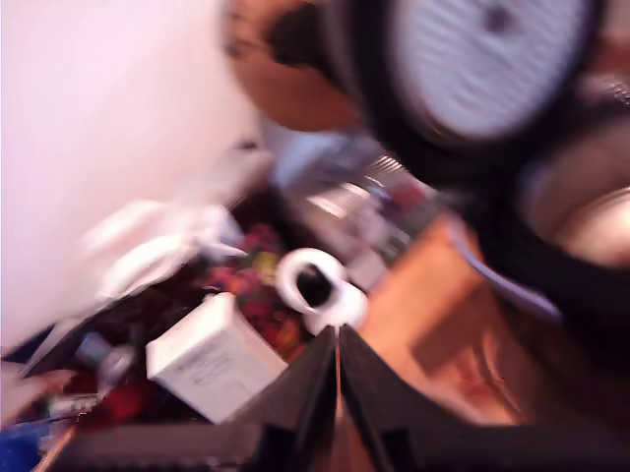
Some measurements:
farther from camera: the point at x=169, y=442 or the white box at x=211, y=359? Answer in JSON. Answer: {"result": "white box at x=211, y=359"}
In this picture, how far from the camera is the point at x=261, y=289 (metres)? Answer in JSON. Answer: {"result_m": 0.496}
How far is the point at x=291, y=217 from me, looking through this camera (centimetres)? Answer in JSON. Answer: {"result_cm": 52.6}
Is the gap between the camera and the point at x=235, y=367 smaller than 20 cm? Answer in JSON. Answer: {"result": false}
